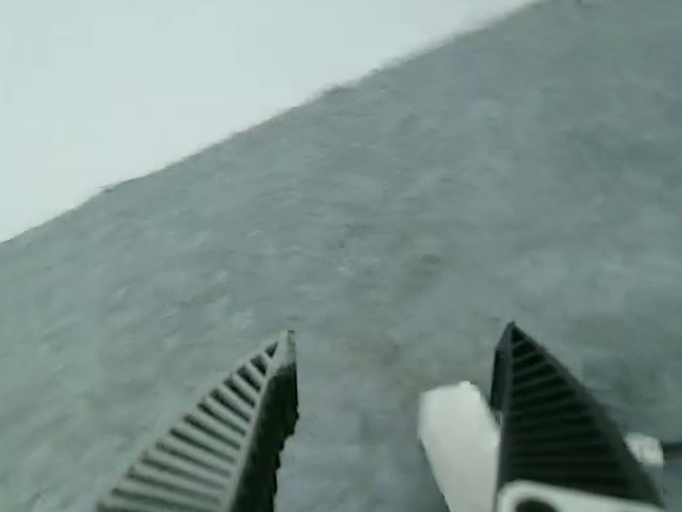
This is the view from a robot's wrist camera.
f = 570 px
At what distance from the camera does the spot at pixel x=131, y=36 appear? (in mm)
Roughly 402 millimeters.
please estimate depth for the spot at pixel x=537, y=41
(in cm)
Maybe 42 centimeters.
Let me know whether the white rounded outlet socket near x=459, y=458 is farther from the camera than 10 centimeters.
yes
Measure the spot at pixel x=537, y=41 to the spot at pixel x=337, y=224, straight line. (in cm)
Close to 22 centimeters.
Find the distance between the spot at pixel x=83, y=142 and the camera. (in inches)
Close to 17 inches.
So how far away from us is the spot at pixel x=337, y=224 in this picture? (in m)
Close to 0.35 meters.
